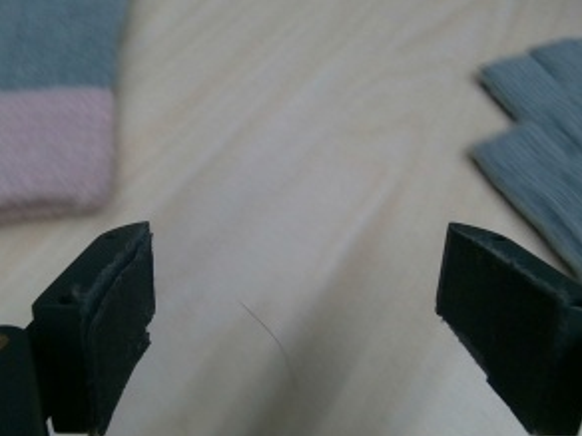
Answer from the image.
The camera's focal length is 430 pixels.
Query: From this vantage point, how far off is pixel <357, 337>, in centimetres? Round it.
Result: roughly 14cm
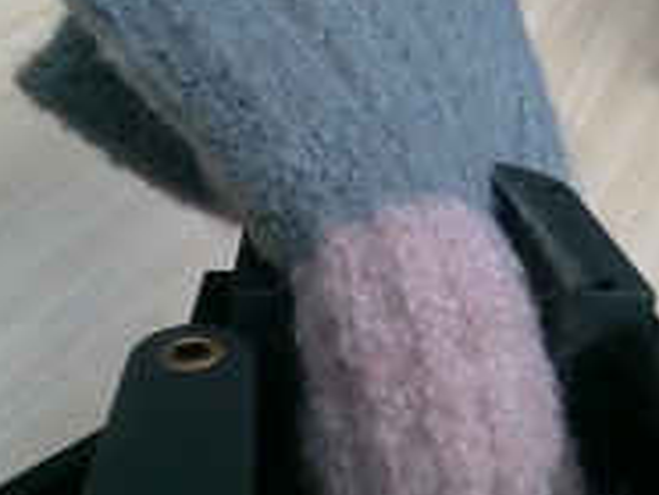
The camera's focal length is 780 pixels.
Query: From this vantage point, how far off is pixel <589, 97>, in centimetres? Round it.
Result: roughly 33cm
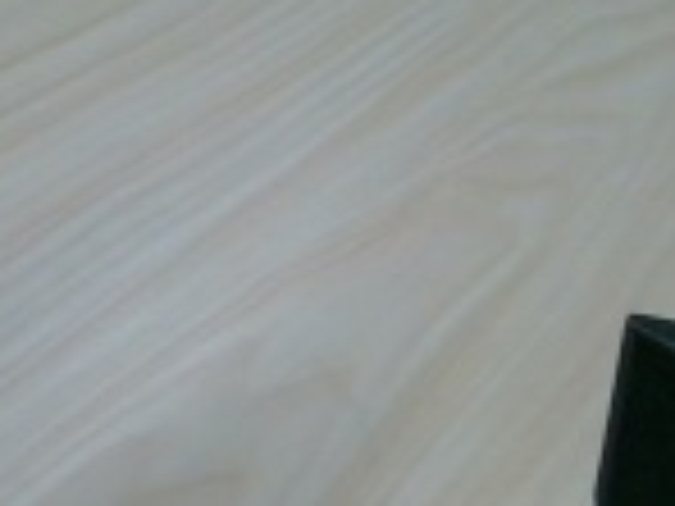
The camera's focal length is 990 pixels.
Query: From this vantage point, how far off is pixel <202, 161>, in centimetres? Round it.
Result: roughly 28cm
